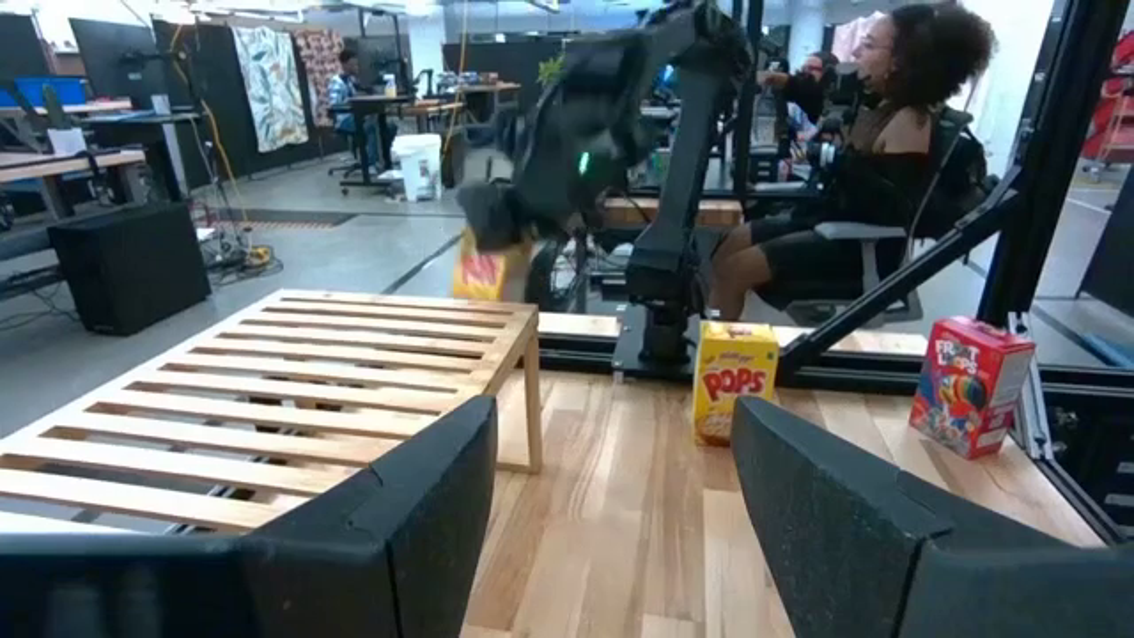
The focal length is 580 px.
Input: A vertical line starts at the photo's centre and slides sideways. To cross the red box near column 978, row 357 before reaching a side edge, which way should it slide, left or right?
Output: right
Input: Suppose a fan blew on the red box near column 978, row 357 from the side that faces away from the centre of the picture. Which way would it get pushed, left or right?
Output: left
